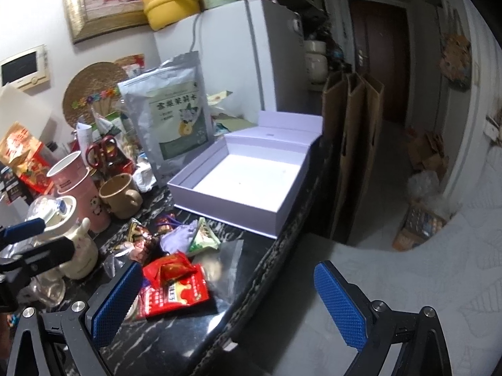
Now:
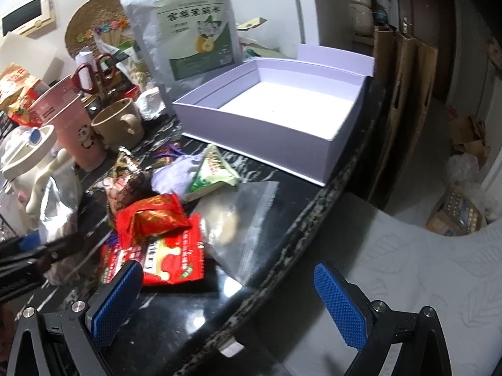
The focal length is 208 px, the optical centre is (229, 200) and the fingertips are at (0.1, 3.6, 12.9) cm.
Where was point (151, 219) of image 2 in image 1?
[171, 268]
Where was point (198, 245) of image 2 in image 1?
[202, 281]
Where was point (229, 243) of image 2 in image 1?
[219, 279]
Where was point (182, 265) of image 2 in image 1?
[194, 294]
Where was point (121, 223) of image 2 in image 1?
[149, 273]
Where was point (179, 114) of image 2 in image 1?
[171, 192]
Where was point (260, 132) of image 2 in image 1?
[231, 208]
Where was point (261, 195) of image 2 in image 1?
[234, 249]
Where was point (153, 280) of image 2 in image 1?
[175, 305]
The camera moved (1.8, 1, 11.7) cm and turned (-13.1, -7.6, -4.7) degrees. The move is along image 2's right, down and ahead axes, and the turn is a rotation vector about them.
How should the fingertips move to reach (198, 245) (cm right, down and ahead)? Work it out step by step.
Match in image 1: (202, 281)
Lens distortion: small
Without the rotation = (202, 281) rotated by (13.1, 7.6, 4.7) degrees = (226, 228)
Disparity in x = 226 - 198 = 28 px
Pixels from centre = 226 - 229 = -3 px
Depth = (focal length * move right - pixels from centre * move ahead) / disparity = (208 * 1.8 - (-3) * 11.7) / 28 = (374.4 - (-35.1)) / 28 = 409.5 / 28 = 14.6 cm
Right of the camera = (x - centre x) * depth / focal length = (198 - 229) * 14.6 / 208 = -2.2 cm
Down from the camera = (y - centre y) * depth / focal length = (245 - 200) * 14.6 / 208 = 3.2 cm
From the fingertips = (right, down, depth) - fingertips = (-2.2, 3.2, 14.6) - (0.1, 3.6, 12.9) = (-2.3, -0.4, 1.7) cm
Would closing now pinch that exact spot? no
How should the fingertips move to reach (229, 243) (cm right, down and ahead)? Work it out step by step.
Match in image 1: (219, 279)
Lens distortion: too large to triangulate
Depth by eye: about 16.7 cm
Right of the camera = (x - centre x) * depth / focal length = (229 - 229) * 16.7 / 208 = 0.0 cm
Down from the camera = (y - centre y) * depth / focal length = (243 - 200) * 16.7 / 208 = 3.5 cm
From the fingertips = (right, down, depth) - fingertips = (0.0, 3.5, 16.7) - (0.1, 3.6, 12.9) = (-0.1, -0.1, 3.8) cm
Would closing now pinch that exact spot? no
